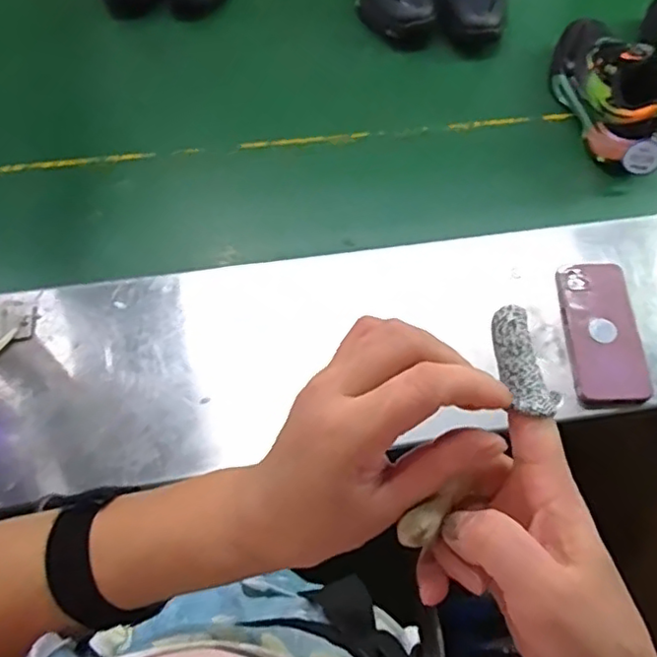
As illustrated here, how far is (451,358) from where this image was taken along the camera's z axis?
0.818ft

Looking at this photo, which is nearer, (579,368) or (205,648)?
(205,648)

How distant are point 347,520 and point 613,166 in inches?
27.56

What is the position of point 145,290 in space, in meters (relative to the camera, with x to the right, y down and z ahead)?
(-0.203, -0.044, 0.701)

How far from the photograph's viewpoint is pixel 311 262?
2.332 ft

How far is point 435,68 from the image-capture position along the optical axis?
902 mm

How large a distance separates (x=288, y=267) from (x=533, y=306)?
0.28m

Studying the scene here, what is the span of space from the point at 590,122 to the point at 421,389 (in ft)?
2.24

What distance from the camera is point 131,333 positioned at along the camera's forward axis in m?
0.68

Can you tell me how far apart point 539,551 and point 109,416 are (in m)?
0.52

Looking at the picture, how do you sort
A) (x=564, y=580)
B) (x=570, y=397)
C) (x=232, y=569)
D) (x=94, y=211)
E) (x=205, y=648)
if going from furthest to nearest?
(x=94, y=211) > (x=570, y=397) > (x=232, y=569) > (x=205, y=648) > (x=564, y=580)

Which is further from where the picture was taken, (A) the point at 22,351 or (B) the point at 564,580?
(A) the point at 22,351

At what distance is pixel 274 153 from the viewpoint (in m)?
0.81

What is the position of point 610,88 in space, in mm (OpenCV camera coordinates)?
(354, -302, 719)

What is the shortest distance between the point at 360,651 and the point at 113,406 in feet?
1.26

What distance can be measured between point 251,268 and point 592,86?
1.619 ft

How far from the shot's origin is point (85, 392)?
0.66 m

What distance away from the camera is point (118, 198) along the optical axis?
2.619 ft

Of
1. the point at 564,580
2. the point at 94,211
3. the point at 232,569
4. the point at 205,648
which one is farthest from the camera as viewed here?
the point at 94,211

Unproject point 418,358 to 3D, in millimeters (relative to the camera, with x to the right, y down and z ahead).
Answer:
(37, 12, 245)

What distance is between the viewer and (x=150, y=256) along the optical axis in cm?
79.8

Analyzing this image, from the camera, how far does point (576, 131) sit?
30.85 inches
